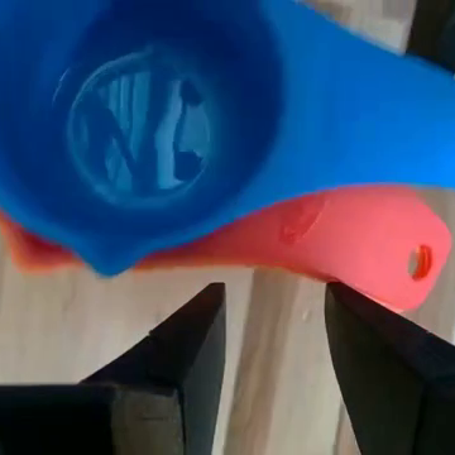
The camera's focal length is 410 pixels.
What's the distance between the gripper's fingertips and the blue measuring cup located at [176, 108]? A rough figure will do. Answer: 2in
